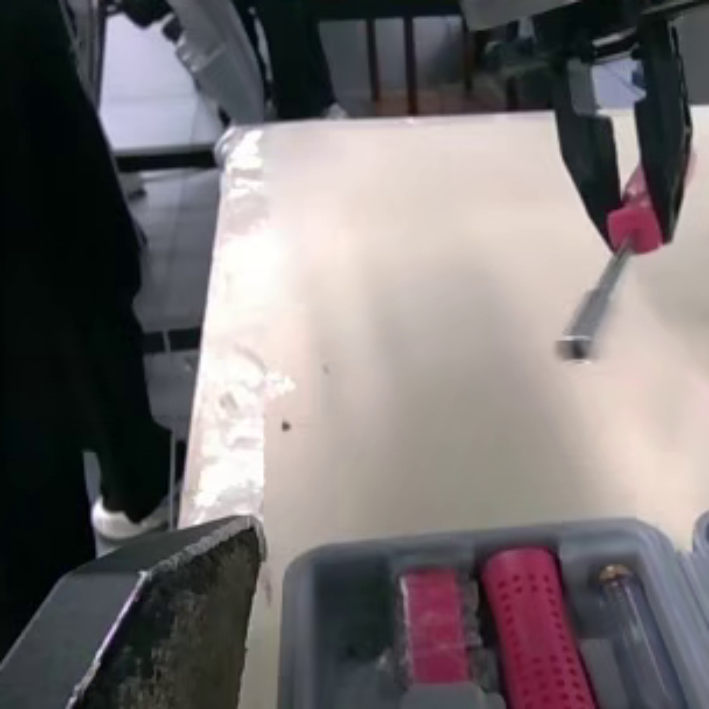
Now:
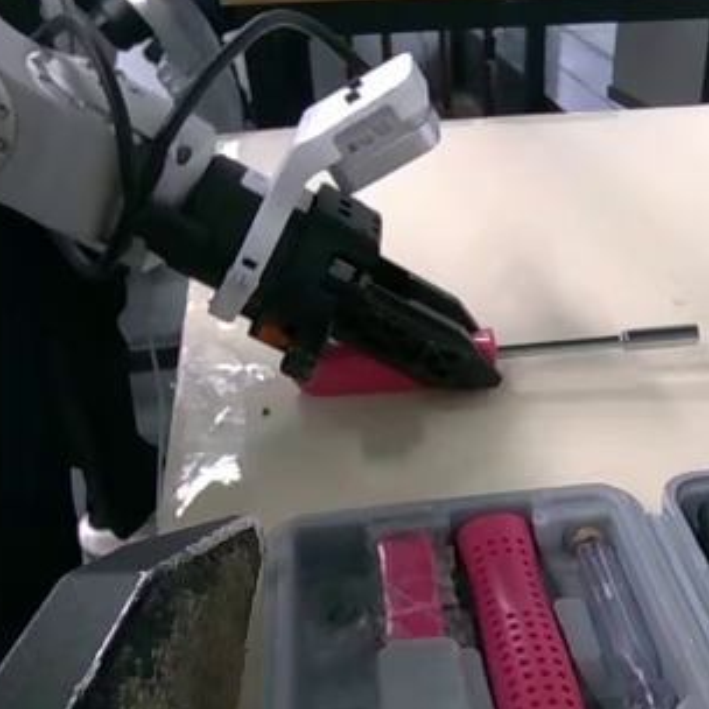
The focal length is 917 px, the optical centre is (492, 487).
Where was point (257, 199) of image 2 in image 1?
moved
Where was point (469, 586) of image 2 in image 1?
[494, 625]
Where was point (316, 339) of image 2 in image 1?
moved
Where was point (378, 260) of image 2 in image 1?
moved
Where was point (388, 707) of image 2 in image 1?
out of view
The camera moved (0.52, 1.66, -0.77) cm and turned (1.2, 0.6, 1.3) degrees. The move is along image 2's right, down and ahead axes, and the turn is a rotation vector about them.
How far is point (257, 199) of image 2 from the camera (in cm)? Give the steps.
Match in image 1: it moved, so can't triangulate
Estimated depth ≈ 33.9 cm
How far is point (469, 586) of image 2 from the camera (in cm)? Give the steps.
Match in image 1: (494, 625)
Lens distortion: small
Corrected for the turn = (494, 625) rotated by (-1.2, -0.6, -1.3) degrees = (488, 645)
Disparity in y = 645 - 586 = 59 px
Pixels from centre = 645 - 487 = 158 px
Depth = (focal length × move down - pixels from centre × move ahead) / disparity = (917 × 1.66 - 158 × (-0.77)) / 59 = (1522.22 - (-121.66)) / 59 = 1643.88 / 59 = 27.9 cm
